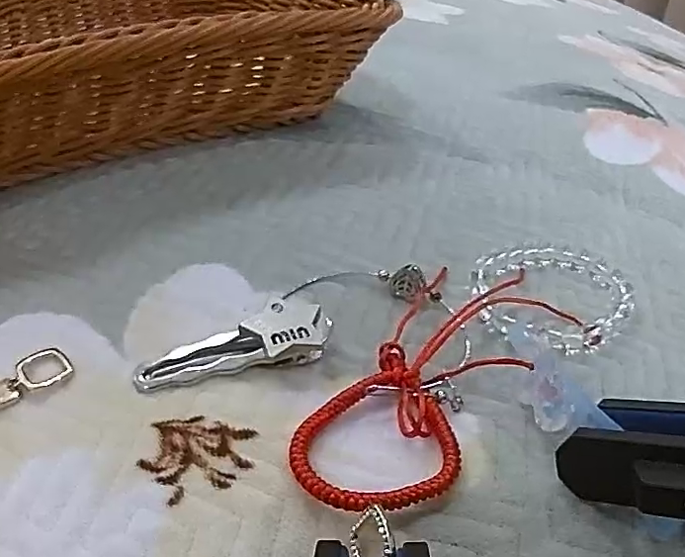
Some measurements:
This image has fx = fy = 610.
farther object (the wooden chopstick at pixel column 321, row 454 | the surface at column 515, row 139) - no wooden chopstick visible
